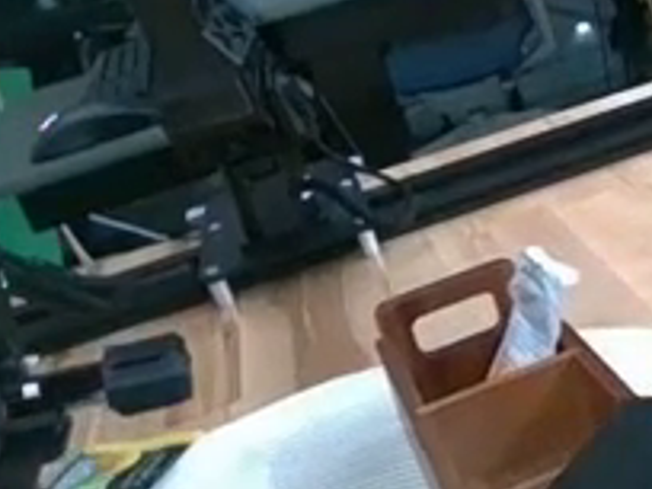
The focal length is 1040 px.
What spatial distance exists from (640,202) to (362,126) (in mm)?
484

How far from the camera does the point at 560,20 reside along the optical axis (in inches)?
128.17

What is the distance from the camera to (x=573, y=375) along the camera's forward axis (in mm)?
385

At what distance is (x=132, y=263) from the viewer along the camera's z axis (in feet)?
2.868

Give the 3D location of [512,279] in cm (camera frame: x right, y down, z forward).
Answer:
(8.0, 1.5, 43.9)

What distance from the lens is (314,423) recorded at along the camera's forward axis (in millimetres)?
544

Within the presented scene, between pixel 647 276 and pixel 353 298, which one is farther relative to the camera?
pixel 353 298

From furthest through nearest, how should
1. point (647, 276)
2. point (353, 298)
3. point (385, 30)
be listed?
point (385, 30), point (353, 298), point (647, 276)

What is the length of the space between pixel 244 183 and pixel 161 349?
0.317 meters

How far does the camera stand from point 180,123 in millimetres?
720

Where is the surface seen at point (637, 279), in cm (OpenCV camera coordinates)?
(17.7, 2.0, 57.2)

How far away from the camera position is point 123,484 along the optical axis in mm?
552

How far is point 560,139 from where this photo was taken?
32.53 inches

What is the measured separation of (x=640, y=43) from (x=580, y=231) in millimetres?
2686

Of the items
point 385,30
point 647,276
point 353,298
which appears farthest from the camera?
point 385,30

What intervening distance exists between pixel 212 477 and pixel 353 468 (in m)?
0.078

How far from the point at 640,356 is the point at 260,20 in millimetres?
705

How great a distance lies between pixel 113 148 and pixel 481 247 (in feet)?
1.632

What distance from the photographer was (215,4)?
739mm

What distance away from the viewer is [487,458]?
0.390 m

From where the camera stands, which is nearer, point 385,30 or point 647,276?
point 647,276

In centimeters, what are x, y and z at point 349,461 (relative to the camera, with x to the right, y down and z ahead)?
(1.3, 10.2, 49.7)
